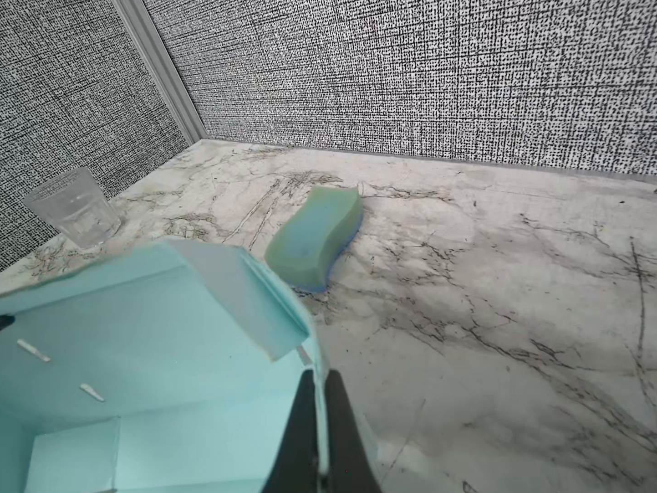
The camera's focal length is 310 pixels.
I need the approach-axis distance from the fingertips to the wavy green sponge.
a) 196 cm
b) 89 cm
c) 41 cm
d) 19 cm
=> d
